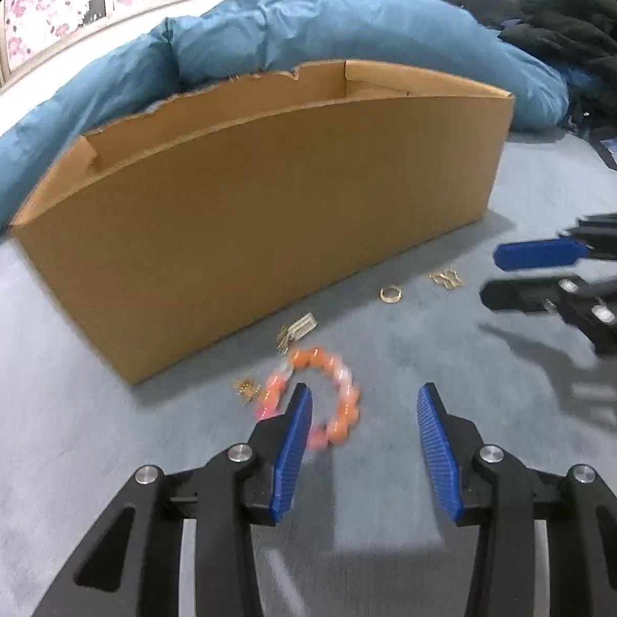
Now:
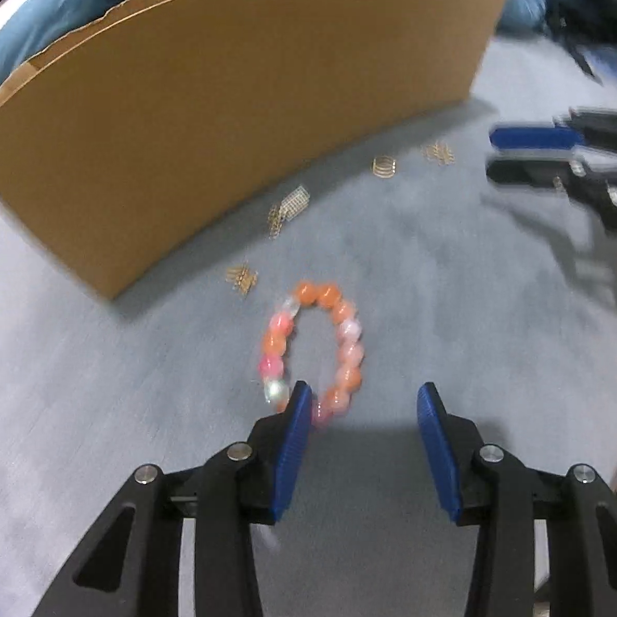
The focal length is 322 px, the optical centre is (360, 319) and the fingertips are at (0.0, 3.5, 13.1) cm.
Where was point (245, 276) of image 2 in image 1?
[249, 388]
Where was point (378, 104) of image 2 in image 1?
[391, 228]
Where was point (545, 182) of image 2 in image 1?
[535, 305]
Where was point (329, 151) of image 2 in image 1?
[340, 277]
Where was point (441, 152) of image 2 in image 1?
[448, 277]
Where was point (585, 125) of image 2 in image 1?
[586, 232]
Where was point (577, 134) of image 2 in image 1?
[580, 244]
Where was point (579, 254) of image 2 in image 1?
[583, 374]
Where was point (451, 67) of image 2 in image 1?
[464, 185]
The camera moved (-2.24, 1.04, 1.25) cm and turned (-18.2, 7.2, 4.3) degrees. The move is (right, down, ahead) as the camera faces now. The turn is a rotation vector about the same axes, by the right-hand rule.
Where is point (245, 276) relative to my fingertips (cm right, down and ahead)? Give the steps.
Match in image 1: (249, 388)
Lens distortion: small
With the camera's turn undone = (249, 388) rotated by (18.2, -7.2, -4.3) degrees = (206, 295)
Disparity in x = 206 - 245 = -39 px
Pixels from centre = 206 - 360 = -154 px
Depth = (focal length * move right - pixels from centre * move ahead) / disparity = (322 * (-2.24) - (-154) * 1.25) / (-39) = (-721.28 - (-192.5)) / (-39) = -528.78 / (-39) = 13.6 cm
Right of the camera ~ -5.1 cm
Down from the camera ~ -1.9 cm
From the fingertips = (right, down, depth) - fingertips = (-5.1, -1.9, 13.6) - (0.0, 3.5, 13.1) = (-5.1, -5.4, 0.5) cm
Between the fingers? no
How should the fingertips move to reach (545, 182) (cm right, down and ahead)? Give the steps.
Match in image 1: (535, 305)
Lens distortion: too large to triangulate
Estimated depth ~ 13.0 cm
Right of the camera ~ 9.2 cm
Down from the camera ~ -6.8 cm
From the fingertips = (right, down, depth) - fingertips = (9.2, -6.8, 13.0) - (0.0, 3.5, 13.1) = (9.2, -10.3, -0.1) cm
Between the fingers? no
